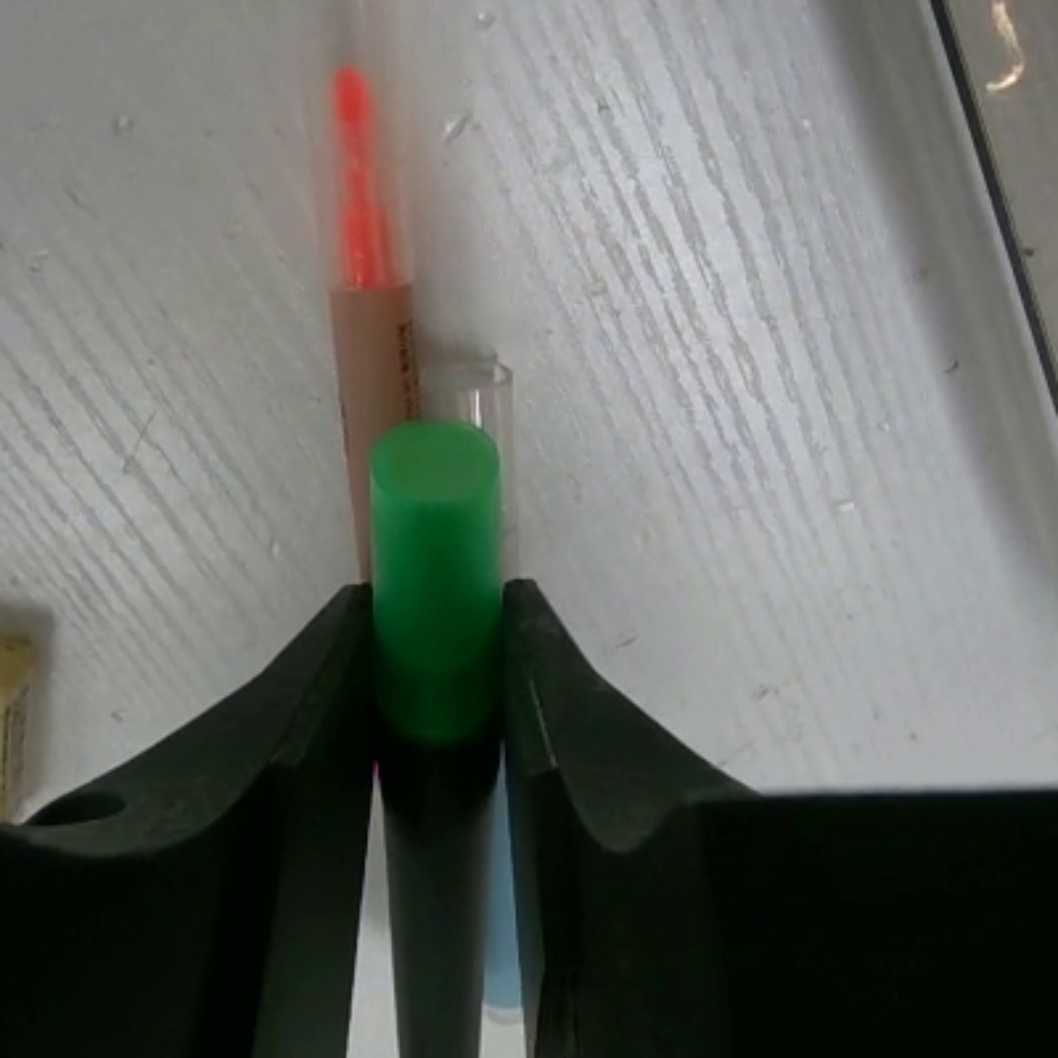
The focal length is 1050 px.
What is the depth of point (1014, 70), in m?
0.14
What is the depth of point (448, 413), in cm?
14.8
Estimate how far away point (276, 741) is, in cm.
9.3
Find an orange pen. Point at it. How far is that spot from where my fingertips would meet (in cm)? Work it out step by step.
Where the fingertips would meet: at (441, 606), depth ≈ 14.9 cm
Orange pen: at (363, 252), depth ≈ 13.9 cm
Forward = object depth − fingertip depth = 13.9 − 14.9 = -1.0 cm
Right of the fingertips ≈ -1.0 cm
Down from the fingertips ≈ -4.8 cm
Total distance = √(forward² + right² + down²) = √((-1.0)² + (-1.0)² + (-4.8)²) = 5.0 cm
